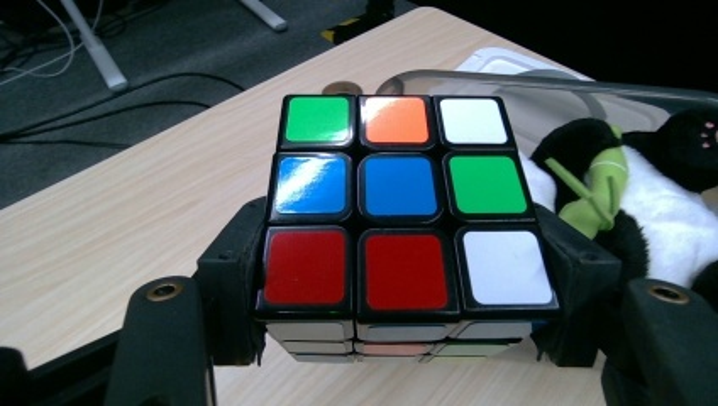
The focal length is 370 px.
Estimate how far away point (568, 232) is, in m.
0.080
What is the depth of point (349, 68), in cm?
47.4
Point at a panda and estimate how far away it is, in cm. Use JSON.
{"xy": [661, 234], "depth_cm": 19.2}
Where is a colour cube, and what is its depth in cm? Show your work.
Position in the image: (405, 269)
Edge pixels: (266, 228), (539, 228)
Apparent size = 539 - 266 = 273 px
Real size ≈ 5.8 cm
Depth = focal length · real size / apparent size = 370 · 5.8 / 273 = 7.9 cm
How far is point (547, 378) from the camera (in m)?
0.252
